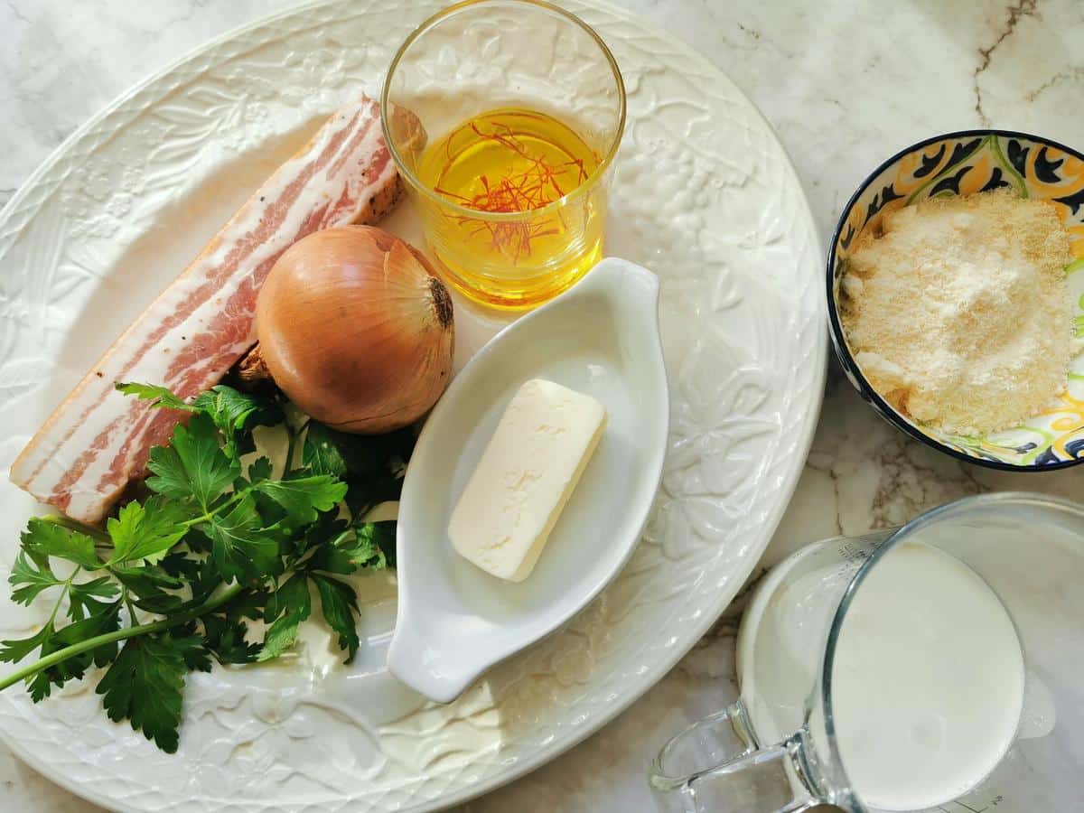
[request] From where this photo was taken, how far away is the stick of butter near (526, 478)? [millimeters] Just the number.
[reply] 418
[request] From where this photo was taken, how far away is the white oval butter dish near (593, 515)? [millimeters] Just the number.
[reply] 431
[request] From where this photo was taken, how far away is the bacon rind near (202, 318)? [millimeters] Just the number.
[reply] 443
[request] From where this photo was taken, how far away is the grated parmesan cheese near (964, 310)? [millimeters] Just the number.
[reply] 427
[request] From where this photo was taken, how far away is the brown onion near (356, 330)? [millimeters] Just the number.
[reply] 404
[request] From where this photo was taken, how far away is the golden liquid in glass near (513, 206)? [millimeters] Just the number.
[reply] 460
